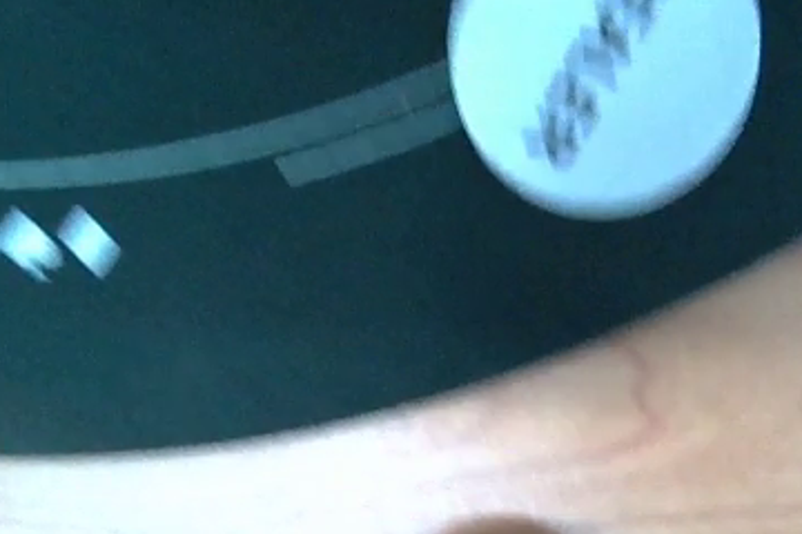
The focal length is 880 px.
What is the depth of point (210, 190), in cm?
14.5
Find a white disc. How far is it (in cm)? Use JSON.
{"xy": [607, 21], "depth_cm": 13.2}
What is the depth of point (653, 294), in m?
0.147
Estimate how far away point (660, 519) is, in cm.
16.0
